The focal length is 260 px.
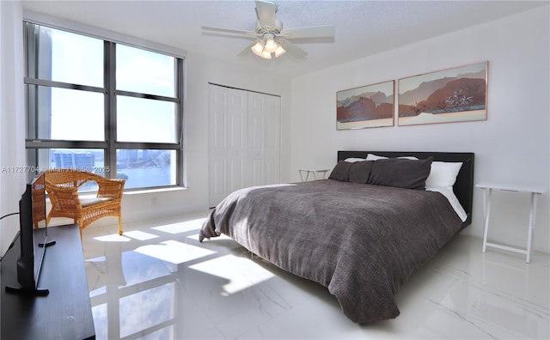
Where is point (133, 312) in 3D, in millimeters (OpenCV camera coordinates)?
(-846, 856, 1578)

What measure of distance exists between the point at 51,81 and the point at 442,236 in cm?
427

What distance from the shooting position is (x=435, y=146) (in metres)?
3.34

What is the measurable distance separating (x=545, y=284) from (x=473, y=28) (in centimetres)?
268

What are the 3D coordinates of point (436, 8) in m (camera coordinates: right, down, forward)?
(1.59, -1.60, 2.61)

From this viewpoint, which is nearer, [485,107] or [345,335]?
[345,335]

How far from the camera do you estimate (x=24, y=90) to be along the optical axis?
9.06 feet

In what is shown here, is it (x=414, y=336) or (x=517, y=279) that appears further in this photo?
(x=517, y=279)

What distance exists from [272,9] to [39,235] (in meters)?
2.22

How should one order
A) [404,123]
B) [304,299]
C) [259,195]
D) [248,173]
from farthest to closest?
[248,173]
[404,123]
[259,195]
[304,299]

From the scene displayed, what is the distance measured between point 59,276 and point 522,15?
4285 mm

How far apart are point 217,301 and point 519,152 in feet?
10.6

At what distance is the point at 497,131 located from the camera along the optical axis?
286 centimetres

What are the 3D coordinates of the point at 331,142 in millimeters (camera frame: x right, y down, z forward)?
(962, -463, 4508)

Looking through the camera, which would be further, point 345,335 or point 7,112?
point 7,112

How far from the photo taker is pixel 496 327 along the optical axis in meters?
1.48

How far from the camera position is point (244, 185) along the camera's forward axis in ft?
15.4

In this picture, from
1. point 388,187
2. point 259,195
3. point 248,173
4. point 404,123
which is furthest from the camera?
point 248,173

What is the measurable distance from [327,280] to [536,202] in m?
2.43

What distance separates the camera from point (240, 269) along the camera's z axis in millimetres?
2168

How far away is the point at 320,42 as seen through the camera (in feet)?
10.7

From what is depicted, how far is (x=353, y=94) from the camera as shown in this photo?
13.6 feet

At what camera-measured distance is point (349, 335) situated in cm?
142
